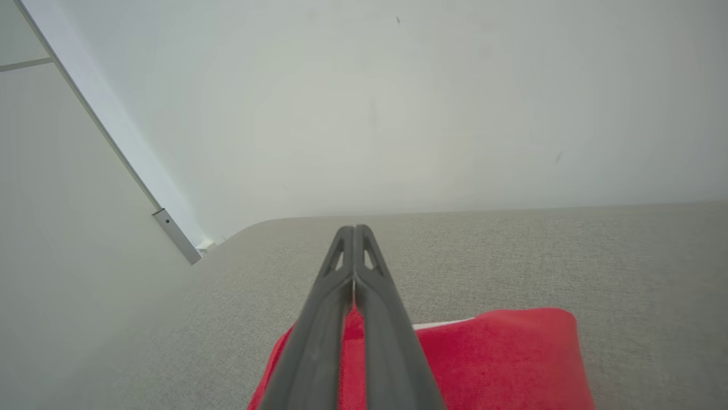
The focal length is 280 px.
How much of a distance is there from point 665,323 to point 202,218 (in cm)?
111.5

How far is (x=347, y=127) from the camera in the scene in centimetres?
53.3

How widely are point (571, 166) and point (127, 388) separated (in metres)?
0.623

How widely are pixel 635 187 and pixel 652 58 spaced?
16.6cm

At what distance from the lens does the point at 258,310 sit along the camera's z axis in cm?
30.1

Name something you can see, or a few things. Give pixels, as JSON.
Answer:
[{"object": "red cloth", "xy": [500, 353]}]

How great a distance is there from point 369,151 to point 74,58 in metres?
0.936

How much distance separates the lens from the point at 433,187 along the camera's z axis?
520 mm

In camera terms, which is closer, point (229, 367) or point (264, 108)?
point (229, 367)

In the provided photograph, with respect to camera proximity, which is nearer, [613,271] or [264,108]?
[613,271]

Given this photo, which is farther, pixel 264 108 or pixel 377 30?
pixel 264 108

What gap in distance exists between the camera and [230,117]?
0.659 m

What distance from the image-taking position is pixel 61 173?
744 millimetres

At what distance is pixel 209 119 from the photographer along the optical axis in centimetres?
69.4

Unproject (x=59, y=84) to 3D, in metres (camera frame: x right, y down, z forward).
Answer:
(-0.878, -0.403, 0.753)

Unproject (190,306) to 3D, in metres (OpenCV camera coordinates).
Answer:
(-0.233, 0.109, 0.369)

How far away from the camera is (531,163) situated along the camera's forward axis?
0.426 m

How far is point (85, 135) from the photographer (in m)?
0.803
